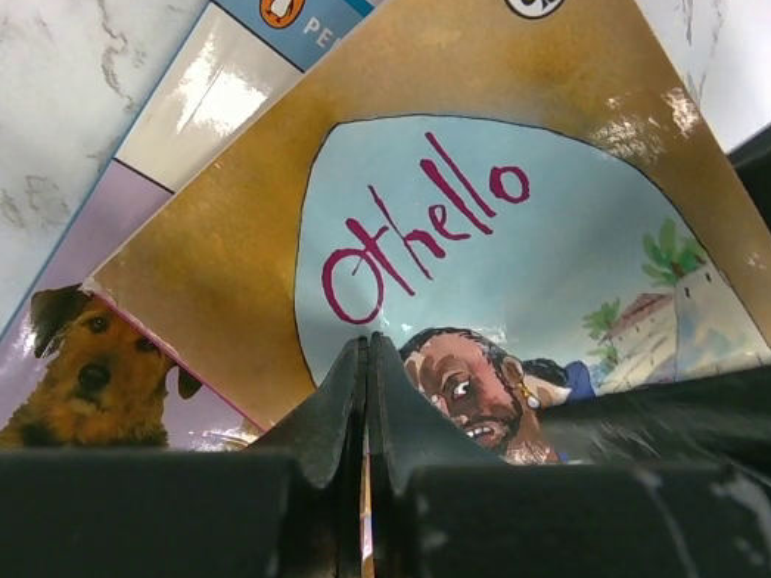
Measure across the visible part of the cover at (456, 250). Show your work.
Real size ~ 13.1 cm
Edges: (218, 390), (697, 110)
Size in the image = sqrt((697 - 218)**2 + (390 - 110)**2) = 555 px
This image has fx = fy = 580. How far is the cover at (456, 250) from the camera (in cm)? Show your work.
Depth = focal length * real size / size in the image = 580 * 13.1 / 555 = 13.7 cm
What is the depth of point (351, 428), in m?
0.09
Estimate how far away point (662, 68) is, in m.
0.13
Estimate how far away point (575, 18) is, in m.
0.13
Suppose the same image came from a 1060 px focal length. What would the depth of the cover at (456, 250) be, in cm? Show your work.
Depth = focal length * real size / size in the image = 1060 * 13.1 / 555 = 25.0 cm
